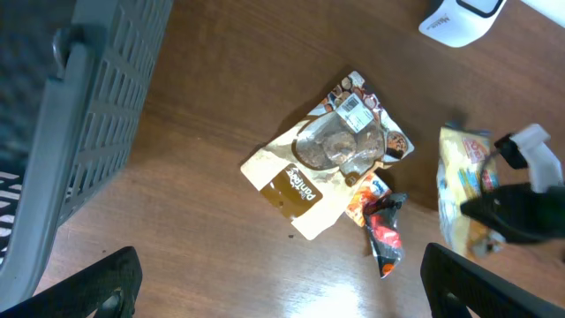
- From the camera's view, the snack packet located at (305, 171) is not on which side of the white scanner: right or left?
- right
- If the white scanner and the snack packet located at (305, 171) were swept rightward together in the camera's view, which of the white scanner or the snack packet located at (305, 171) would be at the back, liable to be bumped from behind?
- the snack packet
